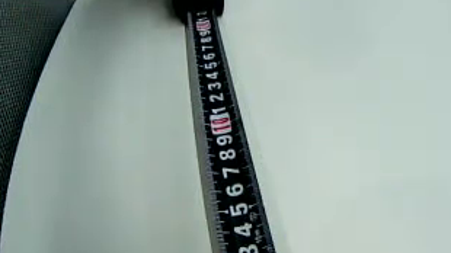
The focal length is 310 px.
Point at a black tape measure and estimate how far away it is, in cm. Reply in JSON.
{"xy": [237, 224], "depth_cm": 13.5}
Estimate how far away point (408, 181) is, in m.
0.149
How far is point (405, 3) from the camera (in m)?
0.252
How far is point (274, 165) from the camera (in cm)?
16.1
